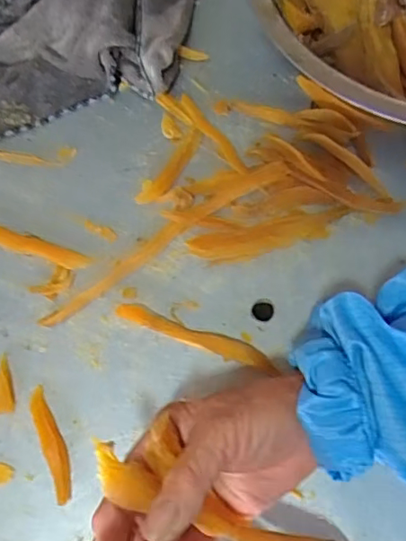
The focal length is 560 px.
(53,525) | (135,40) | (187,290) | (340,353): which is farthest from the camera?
(135,40)

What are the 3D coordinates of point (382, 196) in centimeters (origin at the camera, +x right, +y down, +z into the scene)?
(12.8, -5.3, 39.4)

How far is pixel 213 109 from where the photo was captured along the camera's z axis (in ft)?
1.40

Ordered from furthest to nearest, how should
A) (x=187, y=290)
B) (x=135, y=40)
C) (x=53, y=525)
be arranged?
(x=135, y=40) → (x=187, y=290) → (x=53, y=525)

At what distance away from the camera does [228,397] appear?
0.972ft

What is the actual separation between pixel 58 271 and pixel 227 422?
6.79 inches

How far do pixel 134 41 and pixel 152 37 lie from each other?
16 mm

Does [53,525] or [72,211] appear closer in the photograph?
[53,525]

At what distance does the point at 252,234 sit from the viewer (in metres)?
0.38

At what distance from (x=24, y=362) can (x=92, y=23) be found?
250mm

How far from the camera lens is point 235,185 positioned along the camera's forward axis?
394mm

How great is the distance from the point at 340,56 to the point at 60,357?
0.946 feet

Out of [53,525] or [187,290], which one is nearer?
[53,525]

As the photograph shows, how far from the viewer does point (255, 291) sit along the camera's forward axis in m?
0.38

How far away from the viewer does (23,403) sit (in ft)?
1.19

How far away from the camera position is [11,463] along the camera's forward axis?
0.35 m

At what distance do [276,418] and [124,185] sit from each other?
0.21 m

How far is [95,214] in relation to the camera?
40.3 centimetres

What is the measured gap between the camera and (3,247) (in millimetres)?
392

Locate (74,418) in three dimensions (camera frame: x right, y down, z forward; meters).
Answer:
(-0.082, 0.094, 0.359)

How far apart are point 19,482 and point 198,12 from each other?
1.245 feet

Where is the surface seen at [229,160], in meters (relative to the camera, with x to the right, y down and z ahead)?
(0.019, -0.080, 0.400)
